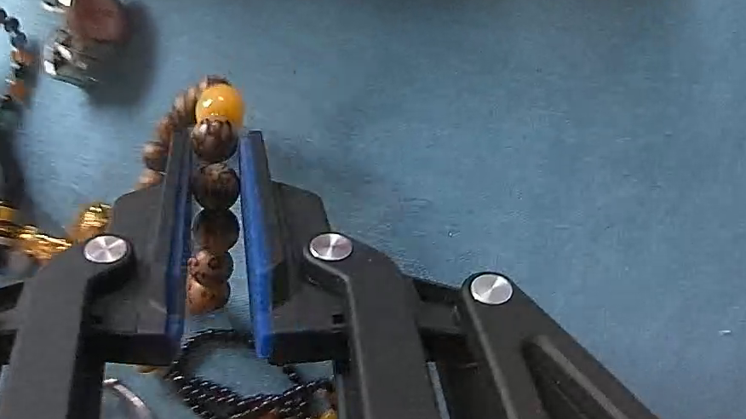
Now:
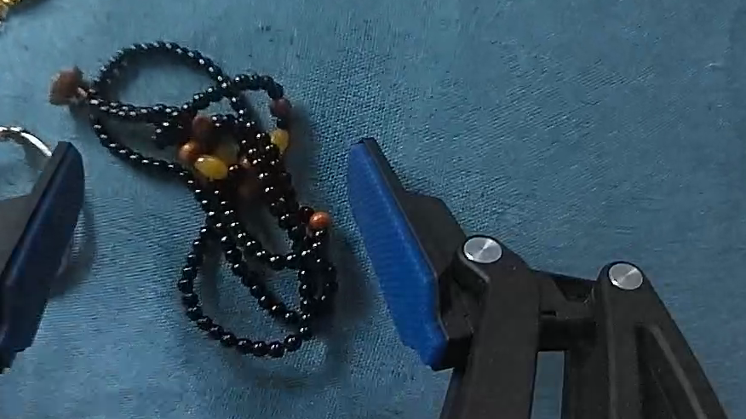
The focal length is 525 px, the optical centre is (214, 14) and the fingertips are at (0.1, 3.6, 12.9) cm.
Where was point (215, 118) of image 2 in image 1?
[278, 411]
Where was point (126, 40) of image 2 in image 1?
[201, 322]
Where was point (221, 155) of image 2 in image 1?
out of view
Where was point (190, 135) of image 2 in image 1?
out of view
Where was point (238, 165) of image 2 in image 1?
out of view
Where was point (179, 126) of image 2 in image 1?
[248, 410]
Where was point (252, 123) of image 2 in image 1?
[308, 411]
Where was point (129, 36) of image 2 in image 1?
[204, 318]
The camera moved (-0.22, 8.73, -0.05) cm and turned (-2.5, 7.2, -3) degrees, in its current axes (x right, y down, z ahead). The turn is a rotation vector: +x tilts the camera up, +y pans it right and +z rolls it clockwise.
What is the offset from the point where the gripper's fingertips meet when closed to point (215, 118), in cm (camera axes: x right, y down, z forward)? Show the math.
In image 1: (278, 411)
Lens distortion: too large to triangulate
Depth ≈ 12.7 cm
Right of the camera = (x − centre x) × depth ÷ focal length = (215 − 214) × 12.7 ÷ 525 = 0.0 cm
Down from the camera = (y − centre y) × depth ÷ focal length = (118 − 14) × 12.7 ÷ 525 = 2.5 cm
From the fingertips = (right, down, depth) − fingertips = (0.0, 2.5, 12.7) − (0.1, 3.6, 12.9) = (-0.1, -1.1, -0.2) cm
Would the fingertips close on that exact spot? maybe
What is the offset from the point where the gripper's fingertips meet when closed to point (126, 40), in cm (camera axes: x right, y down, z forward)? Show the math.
In image 1: (201, 322)
Lens distortion: too large to triangulate
Depth ≈ 15.6 cm
Right of the camera = (x − centre x) × depth ÷ focal length = (126 − 214) × 15.6 ÷ 525 = -2.6 cm
Down from the camera = (y − centre y) × depth ÷ focal length = (40 − 14) × 15.6 ÷ 525 = 0.8 cm
From the fingertips = (right, down, depth) − fingertips = (-2.6, 0.8, 15.6) − (0.1, 3.6, 12.9) = (-2.7, -2.8, 2.7) cm
Would the fingertips close on that exact spot? no
